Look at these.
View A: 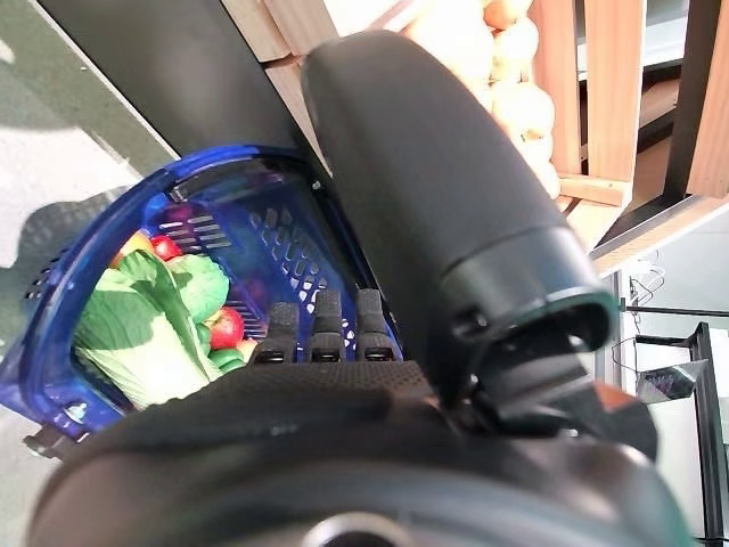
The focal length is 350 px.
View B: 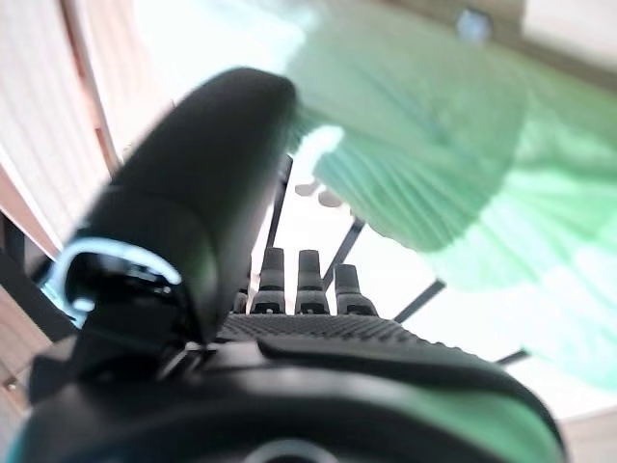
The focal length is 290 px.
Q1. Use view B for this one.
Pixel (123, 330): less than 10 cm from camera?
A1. Yep

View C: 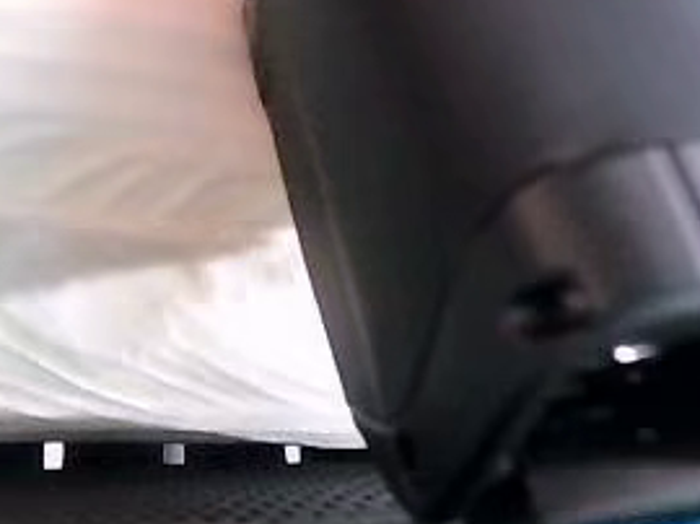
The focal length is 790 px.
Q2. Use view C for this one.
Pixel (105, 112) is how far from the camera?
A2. It's about 8.6 cm away.

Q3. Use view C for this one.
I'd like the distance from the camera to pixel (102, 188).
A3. The camera is 8.6 cm from pixel (102, 188).

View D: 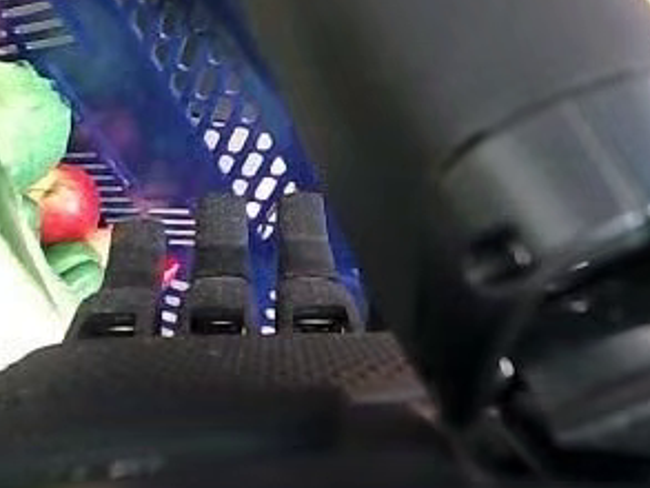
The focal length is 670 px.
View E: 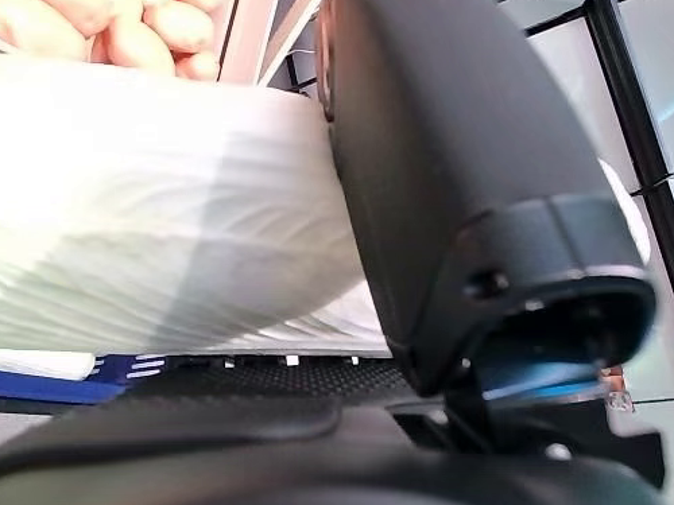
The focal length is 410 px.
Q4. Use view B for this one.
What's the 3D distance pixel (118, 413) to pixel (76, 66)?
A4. Somewhere around 21.6 cm.

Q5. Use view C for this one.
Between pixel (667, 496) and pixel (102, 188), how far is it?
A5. Approximately 6.1 cm.

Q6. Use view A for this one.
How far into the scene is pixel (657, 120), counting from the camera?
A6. Estimated at 62.8 cm.

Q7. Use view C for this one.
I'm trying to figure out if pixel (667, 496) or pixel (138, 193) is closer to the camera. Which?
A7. Pixel (667, 496) is nearer the lens.

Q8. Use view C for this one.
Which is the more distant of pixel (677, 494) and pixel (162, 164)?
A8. Probably pixel (162, 164).

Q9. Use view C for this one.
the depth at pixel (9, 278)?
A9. Looks like 8.6 cm.

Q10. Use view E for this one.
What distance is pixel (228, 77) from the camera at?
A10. 50.1 cm.

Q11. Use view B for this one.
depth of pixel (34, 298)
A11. Its depth is about 34.6 cm.

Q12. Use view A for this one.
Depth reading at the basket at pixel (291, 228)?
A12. The camera is 40.6 cm from the basket at pixel (291, 228).

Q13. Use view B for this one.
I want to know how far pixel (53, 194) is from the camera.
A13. It's about 21.8 cm away.

